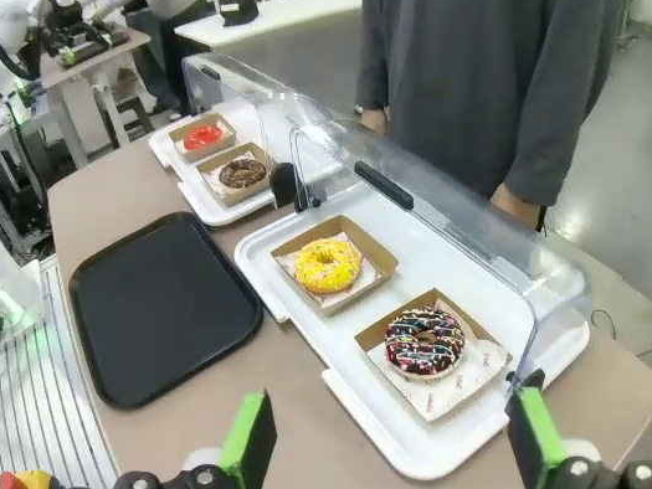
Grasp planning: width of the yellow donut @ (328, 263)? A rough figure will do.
9 centimetres
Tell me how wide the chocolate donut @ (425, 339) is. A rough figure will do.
9 centimetres
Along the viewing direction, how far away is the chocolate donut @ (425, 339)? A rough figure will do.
51 centimetres
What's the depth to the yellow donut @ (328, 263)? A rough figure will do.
63 centimetres
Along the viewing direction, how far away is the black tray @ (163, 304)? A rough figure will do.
62 centimetres
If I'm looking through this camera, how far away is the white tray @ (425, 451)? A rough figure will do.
44 centimetres
